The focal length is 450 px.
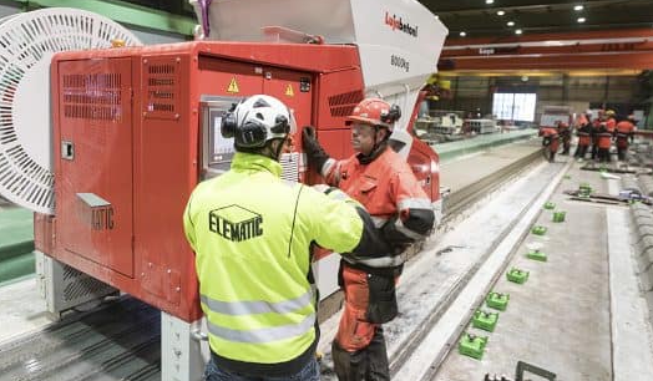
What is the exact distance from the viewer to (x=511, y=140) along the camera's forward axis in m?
17.2

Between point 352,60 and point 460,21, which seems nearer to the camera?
point 352,60

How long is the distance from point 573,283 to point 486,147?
31.0ft

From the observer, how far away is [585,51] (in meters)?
13.6

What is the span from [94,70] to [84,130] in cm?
31

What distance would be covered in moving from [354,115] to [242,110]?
85cm

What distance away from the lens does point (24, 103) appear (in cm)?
240

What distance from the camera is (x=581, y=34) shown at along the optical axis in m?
13.0

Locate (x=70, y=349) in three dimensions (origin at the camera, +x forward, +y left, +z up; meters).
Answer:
(2.34, 1.35, -0.84)

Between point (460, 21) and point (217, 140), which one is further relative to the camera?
point (460, 21)

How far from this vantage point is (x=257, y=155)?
140cm

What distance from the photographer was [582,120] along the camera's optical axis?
15.6m

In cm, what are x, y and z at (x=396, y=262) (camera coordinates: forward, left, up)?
(203, -31, -32)

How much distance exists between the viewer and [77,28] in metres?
2.59

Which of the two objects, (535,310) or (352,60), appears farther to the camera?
(535,310)

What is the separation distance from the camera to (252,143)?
1.35 meters

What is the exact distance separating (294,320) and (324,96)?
5.01 ft

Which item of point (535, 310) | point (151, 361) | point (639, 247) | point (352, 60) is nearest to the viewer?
point (151, 361)

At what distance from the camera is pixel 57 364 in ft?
7.24

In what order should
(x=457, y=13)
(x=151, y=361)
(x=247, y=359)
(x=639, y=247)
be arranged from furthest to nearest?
(x=457, y=13) → (x=639, y=247) → (x=151, y=361) → (x=247, y=359)

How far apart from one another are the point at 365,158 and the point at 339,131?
579 mm

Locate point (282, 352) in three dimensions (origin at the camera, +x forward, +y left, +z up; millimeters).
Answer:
(1339, 132, -482)

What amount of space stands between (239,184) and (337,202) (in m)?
0.30
